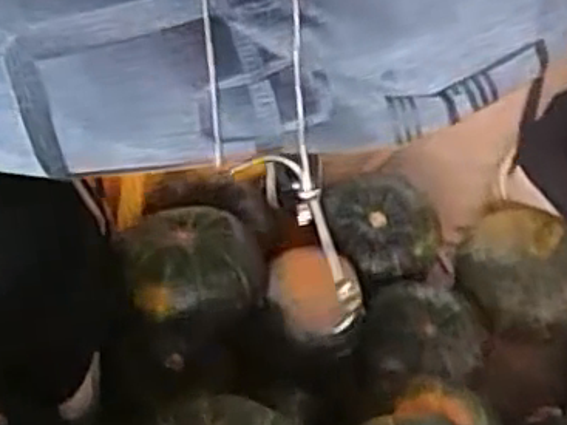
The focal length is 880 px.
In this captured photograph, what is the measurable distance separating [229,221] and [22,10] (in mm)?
400

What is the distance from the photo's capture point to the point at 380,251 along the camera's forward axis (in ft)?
2.098

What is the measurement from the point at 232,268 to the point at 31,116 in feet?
1.177

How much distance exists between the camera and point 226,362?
0.564 metres

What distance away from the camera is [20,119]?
0.704 ft

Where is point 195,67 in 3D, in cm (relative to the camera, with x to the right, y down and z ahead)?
(-2.2, -3.6, 21.7)

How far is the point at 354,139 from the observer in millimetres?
253

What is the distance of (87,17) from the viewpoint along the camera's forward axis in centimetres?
20.0

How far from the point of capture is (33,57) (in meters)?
0.202

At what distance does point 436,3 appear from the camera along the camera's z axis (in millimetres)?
206

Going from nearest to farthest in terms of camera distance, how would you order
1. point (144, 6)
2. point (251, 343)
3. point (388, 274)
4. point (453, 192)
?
point (144, 6), point (251, 343), point (388, 274), point (453, 192)

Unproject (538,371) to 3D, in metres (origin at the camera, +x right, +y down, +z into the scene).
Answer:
(0.171, 0.107, 0.602)

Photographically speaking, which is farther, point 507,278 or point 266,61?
point 507,278

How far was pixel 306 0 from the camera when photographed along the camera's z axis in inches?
8.21

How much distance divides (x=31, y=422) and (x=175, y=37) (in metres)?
0.364

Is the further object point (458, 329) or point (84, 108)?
point (458, 329)

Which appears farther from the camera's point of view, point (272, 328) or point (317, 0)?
point (272, 328)

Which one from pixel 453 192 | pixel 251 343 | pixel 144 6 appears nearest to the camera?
pixel 144 6

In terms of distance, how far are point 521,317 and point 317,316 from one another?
14.8 cm

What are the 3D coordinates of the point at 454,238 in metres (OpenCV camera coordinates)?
(0.133, 0.021, 0.696)

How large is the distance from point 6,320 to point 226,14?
1.203 ft

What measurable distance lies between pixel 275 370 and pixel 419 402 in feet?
0.321

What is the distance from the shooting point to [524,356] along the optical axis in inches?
23.99
